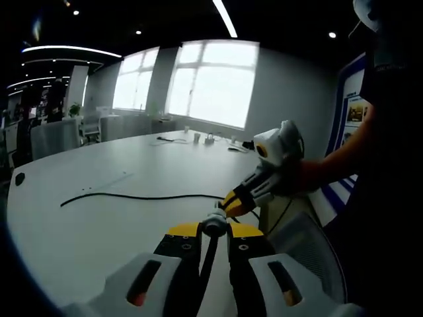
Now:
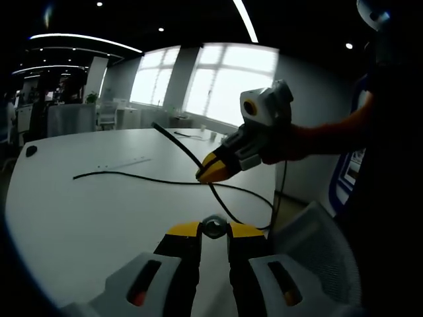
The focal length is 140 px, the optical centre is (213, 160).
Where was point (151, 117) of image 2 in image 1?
[134, 122]
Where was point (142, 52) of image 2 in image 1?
[121, 56]
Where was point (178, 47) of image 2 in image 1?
[157, 48]
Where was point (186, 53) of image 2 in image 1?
[165, 54]
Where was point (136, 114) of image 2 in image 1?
[119, 121]
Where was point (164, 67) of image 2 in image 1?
[144, 69]
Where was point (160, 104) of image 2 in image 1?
[143, 108]
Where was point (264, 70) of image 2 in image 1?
[245, 64]
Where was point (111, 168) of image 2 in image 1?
[95, 189]
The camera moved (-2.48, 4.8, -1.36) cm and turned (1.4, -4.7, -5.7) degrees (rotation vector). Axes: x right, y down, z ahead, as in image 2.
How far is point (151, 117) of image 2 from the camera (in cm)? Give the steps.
In image 1: (134, 122)
Lens distortion: too large to triangulate
Depth by eye ≈ 202.9 cm
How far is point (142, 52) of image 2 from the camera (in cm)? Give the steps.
In image 1: (121, 56)
Lens distortion: too large to triangulate
Depth by eye ≈ 348.8 cm
